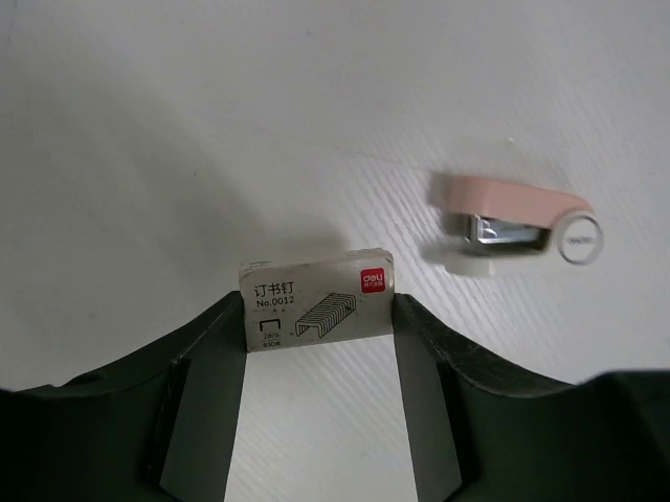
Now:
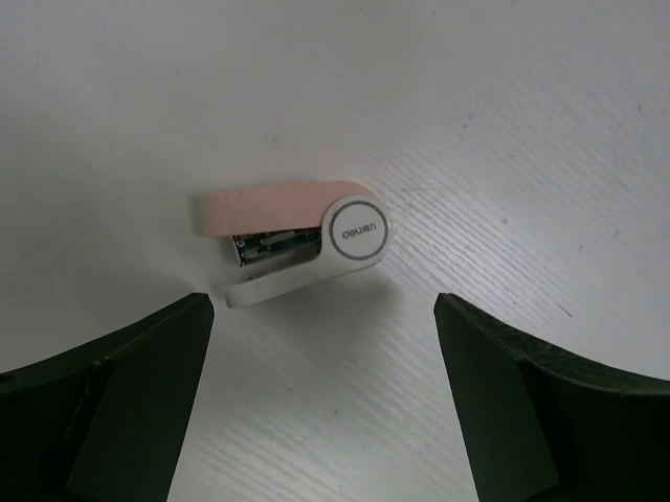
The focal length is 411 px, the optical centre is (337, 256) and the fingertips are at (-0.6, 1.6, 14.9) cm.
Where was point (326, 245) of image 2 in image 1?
[552, 245]
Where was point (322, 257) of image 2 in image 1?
[548, 255]
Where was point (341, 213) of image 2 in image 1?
[572, 223]
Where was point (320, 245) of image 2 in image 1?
[546, 243]
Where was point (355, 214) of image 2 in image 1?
[581, 227]
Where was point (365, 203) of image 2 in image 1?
[592, 220]
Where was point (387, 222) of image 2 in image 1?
[603, 240]
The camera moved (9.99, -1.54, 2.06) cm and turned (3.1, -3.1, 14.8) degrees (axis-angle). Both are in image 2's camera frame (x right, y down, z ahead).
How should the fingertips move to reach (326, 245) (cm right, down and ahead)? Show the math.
Same point in image 1: (552, 245)
Lens distortion: small
With the camera's turn undone = (552, 245) rotated by (-3.1, 3.1, -14.8) degrees = (573, 208)
Parallax in x = 573 - 326 = 247 px
Pixels from centre = 573 - 337 = 236 px
Depth = (focal length · move right - pixels from centre · move ahead) / parallax = (411 · 9.99 - 236 · 2.06) / 247 = (4105.89 - 486.16) / 247 = 3619.73 / 247 = 14.7 cm
Right of the camera = (x - centre x) · depth / focal length = (326 - 337) · 14.7 / 411 = -0.4 cm
Down from the camera = (y - centre y) · depth / focal length = (245 - 256) · 14.7 / 411 = -0.4 cm
Offset = (right, down, depth) - fingertips = (-0.4, -0.4, 14.7) - (-0.6, 1.6, 14.9) = (0.2, -2.0, -0.2) cm
Would the fingertips close on that exact spot? maybe
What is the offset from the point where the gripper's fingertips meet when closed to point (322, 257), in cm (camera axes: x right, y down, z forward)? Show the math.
Same point in image 1: (548, 255)
Lens distortion: small
With the camera's turn undone = (548, 255) rotated by (-3.1, 3.1, -14.8) degrees = (572, 219)
Parallax in x = 572 - 322 = 250 px
Pixels from centre = 572 - 337 = 235 px
Depth = (focal length · move right - pixels from centre · move ahead) / parallax = (411 · 9.99 - 235 · 2.06) / 250 = (4105.89 - 484.1) / 250 = 3621.79 / 250 = 14.5 cm
Right of the camera = (x - centre x) · depth / focal length = (322 - 337) · 14.5 / 411 = -0.5 cm
Down from the camera = (y - centre y) · depth / focal length = (257 - 256) · 14.5 / 411 = 0.0 cm
Offset = (right, down, depth) - fingertips = (-0.5, 0.0, 14.5) - (-0.6, 1.6, 14.9) = (0.1, -1.6, -0.4) cm
Would the fingertips close on that exact spot? maybe
